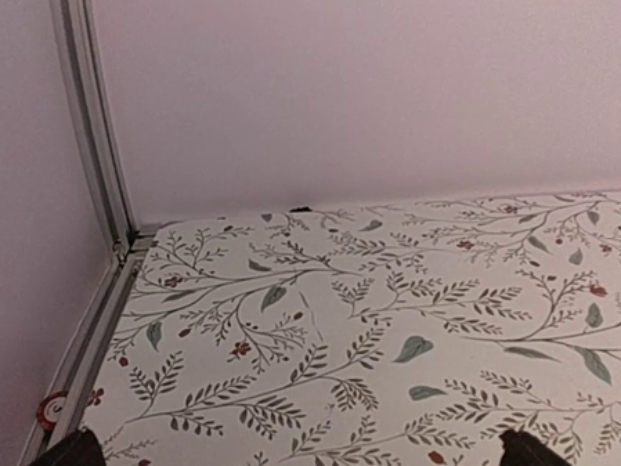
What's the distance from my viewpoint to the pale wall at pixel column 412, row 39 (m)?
0.426 m

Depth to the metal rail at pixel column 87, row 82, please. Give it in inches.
16.1 in

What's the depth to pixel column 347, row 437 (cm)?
25.0 cm

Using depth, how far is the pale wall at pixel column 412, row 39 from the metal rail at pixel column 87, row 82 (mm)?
321 mm

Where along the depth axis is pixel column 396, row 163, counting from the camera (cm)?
49.0 cm

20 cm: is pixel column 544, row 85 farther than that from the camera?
yes

